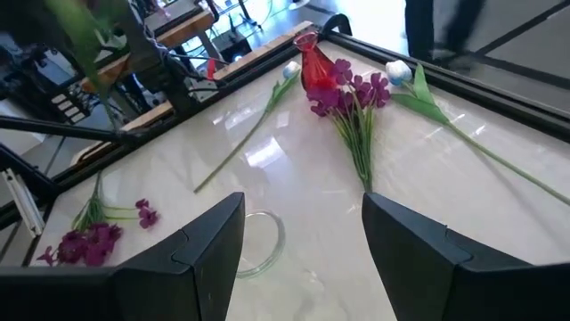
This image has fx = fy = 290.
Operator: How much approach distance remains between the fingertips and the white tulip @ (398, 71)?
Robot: About 0.36 m.
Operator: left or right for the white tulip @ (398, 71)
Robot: From what I can see, right.
